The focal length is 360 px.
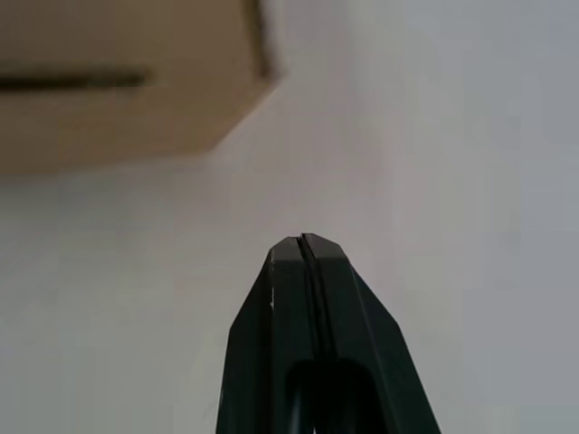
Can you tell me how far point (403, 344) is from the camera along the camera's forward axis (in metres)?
0.063

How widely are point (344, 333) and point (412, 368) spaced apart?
1.3 cm

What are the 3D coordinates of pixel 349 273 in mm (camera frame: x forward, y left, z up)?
(70, -13, -11)

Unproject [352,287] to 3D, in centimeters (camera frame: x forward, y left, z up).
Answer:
(6.7, -1.3, -1.3)

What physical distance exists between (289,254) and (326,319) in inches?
0.75

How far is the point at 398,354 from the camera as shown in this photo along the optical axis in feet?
0.198

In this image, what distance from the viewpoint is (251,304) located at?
69 millimetres

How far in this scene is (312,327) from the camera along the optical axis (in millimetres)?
62

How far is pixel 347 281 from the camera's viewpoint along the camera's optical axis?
0.224 ft

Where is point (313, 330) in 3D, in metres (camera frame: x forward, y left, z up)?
(0.061, -0.005, -0.019)

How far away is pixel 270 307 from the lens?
0.210 ft

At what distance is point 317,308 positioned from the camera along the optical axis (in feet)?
0.211

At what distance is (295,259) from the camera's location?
2.94 inches

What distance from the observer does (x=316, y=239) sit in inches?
3.38
